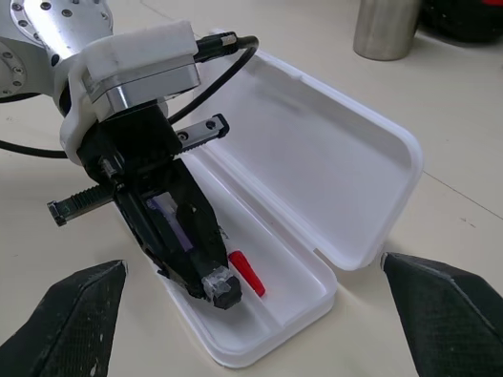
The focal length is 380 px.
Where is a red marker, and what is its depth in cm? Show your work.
Position in the image: (238, 260)
Opposite edges: (232, 252), (265, 293)
Size in pixels = sqrt((265 - 232)**2 + (293 - 252)**2) = 53 px
Real size ~ 3.3 cm
Depth = focal length * real size / size in pixels = 380 * 3.3 / 53 = 23.7 cm
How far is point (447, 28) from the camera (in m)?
0.473
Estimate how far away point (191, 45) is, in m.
0.158
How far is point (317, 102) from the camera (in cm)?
22.1
